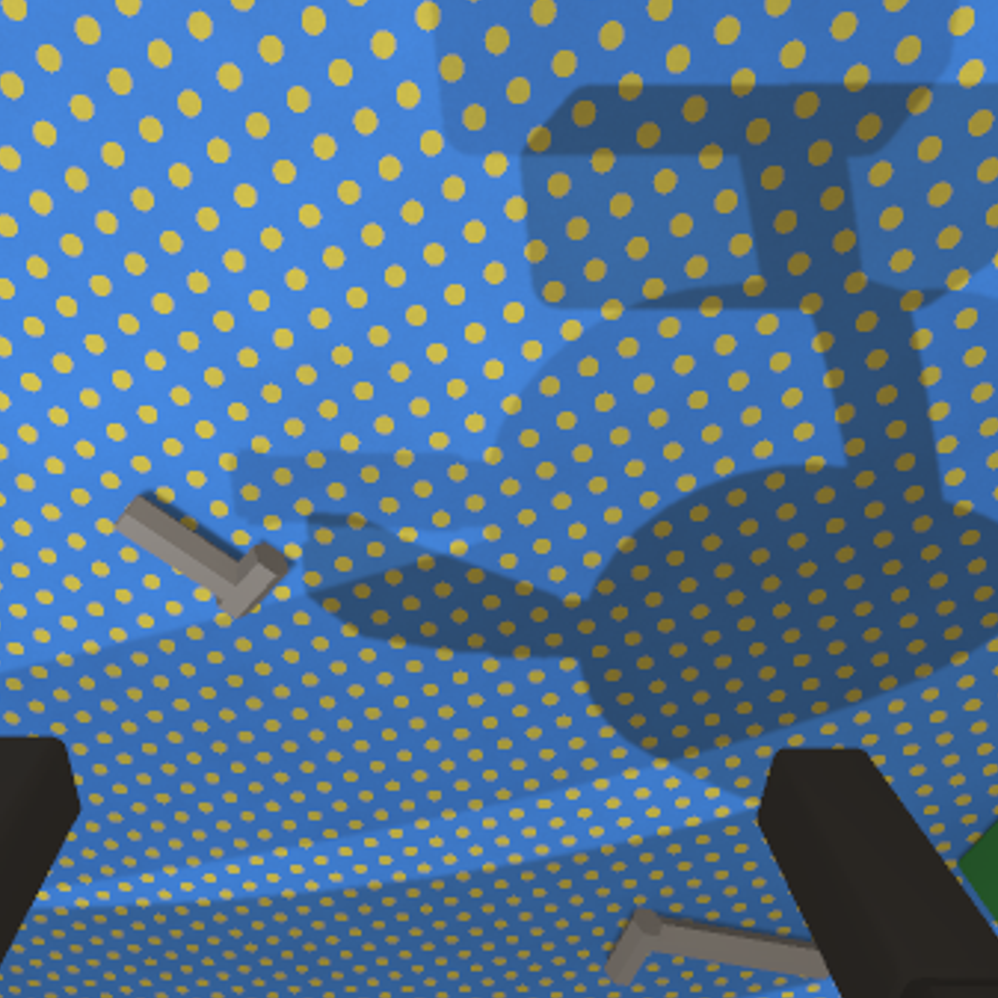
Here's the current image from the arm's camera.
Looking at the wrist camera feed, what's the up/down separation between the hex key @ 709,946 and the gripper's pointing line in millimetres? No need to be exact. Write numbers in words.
One hundred fifty millimetres down

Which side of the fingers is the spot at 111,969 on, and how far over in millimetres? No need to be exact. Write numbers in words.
One hundred three millimetres to the left

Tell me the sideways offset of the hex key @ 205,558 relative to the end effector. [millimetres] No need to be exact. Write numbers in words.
Forty-eight millimetres to the left

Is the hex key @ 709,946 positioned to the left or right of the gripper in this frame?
Right

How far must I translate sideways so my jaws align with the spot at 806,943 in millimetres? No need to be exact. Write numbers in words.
One hundred twenty millimetres to the right

